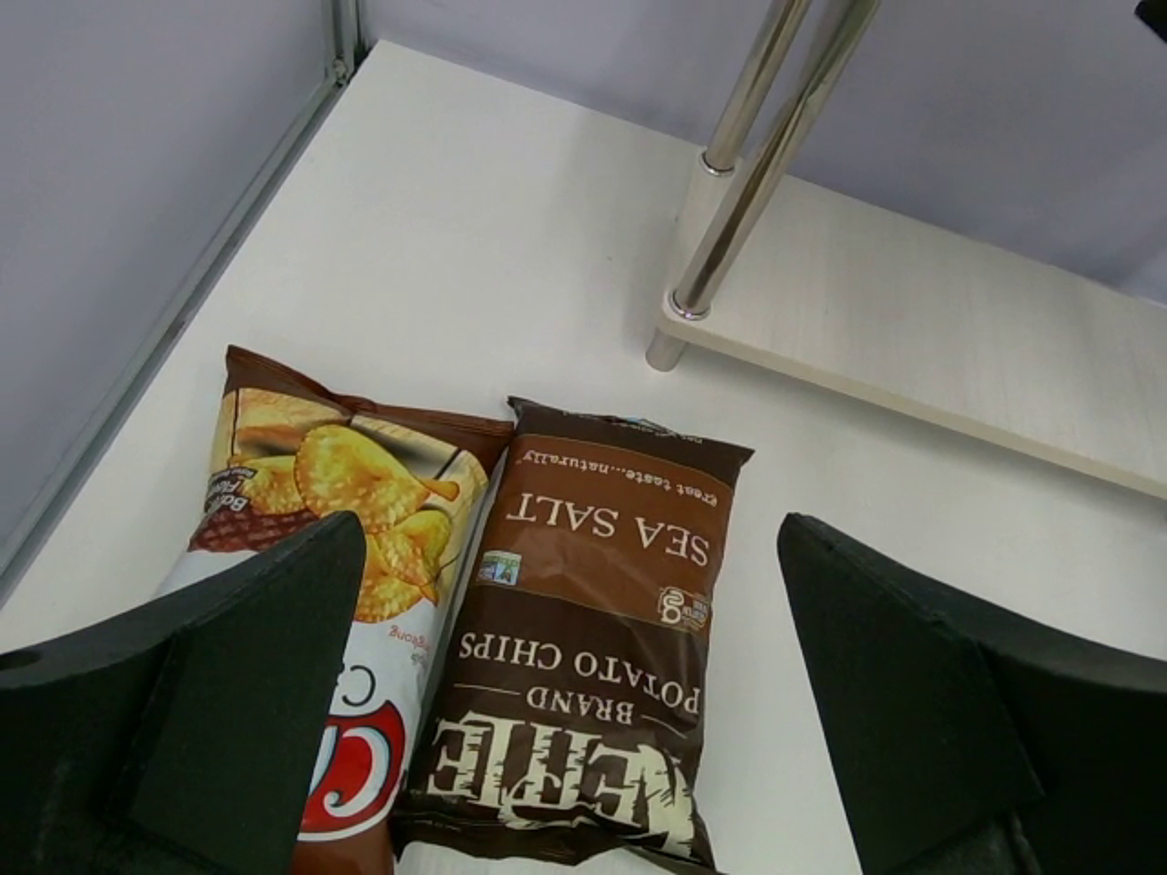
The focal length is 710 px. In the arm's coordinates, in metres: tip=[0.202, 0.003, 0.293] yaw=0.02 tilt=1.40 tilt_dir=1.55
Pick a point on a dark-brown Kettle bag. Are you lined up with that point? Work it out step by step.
Dark-brown Kettle bag: at (602, 677)
Spot straight below the gripper: (479, 723)
Error right in the image: about 0.060 m
Error up in the image: about 0.024 m
Image right, in the arm's axes = (cos(yaw), sin(yaw)) = (cos(0.02), sin(0.02)) = (1.000, 0.020)
Image up, in the arm's axes = (-sin(yaw), cos(yaw)) = (-0.020, 1.000)
Move = error right * image right + error up * image up = 0.060 * (1.000, 0.020) + 0.024 * (-0.020, 1.000) = (0.060, 0.025) m
Target = tip + move = (0.202, 0.003) + (0.060, 0.025) = (0.262, 0.028) m
Length of the move = sqrt(0.060^2 + 0.025^2) = 0.065 m
Lined up (within 0.02 m)? 0.065 >= 0.02, so no
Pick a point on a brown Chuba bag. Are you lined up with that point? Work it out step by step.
Brown Chuba bag: at (580, 620)
Spot straight below the gripper: (479, 723)
Error right in the image: about 0.049 m
Error up in the image: about 0.054 m
Image right, in the arm's axes = (cos(yaw), sin(yaw)) = (cos(0.02), sin(0.02)) = (1.000, 0.020)
Image up, in the arm's axes = (-sin(yaw), cos(yaw)) = (-0.020, 1.000)
Move = error right * image right + error up * image up = 0.049 * (1.000, 0.020) + 0.054 * (-0.020, 1.000) = (0.048, 0.055) m
Target = tip + move = (0.202, 0.003) + (0.048, 0.055) = (0.250, 0.058) m
Length of the move = sqrt(0.048^2 + 0.055^2) = 0.073 m
Lined up (within 0.02 m)? 0.073 >= 0.02, so no
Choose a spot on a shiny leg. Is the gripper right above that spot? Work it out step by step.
Shiny leg: at (739, 183)
Spot straight below the gripper: (479, 723)
Error right in the image: about 0.114 m
Error up in the image: about 0.275 m
Image right, in the arm's axes = (cos(yaw), sin(yaw)) = (cos(0.02), sin(0.02)) = (1.000, 0.020)
Image up, in the arm's axes = (-sin(yaw), cos(yaw)) = (-0.020, 1.000)
Move = error right * image right + error up * image up = 0.114 * (1.000, 0.020) + 0.275 * (-0.020, 1.000) = (0.108, 0.277) m
Target = tip + move = (0.202, 0.003) + (0.108, 0.277) = (0.310, 0.280) m
Length of the move = sqrt(0.108^2 + 0.277^2) = 0.297 m
Lined up (within 0.02 m)? 0.297 >= 0.02, so no
